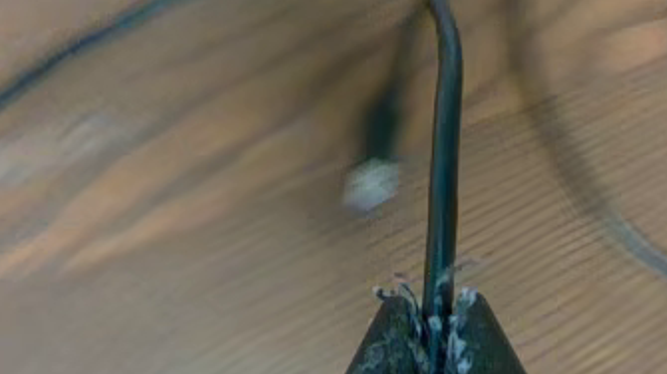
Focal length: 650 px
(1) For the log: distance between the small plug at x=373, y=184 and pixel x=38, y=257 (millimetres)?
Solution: 123 mm
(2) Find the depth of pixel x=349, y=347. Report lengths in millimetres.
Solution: 246 mm
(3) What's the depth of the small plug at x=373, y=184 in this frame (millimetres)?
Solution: 259 mm
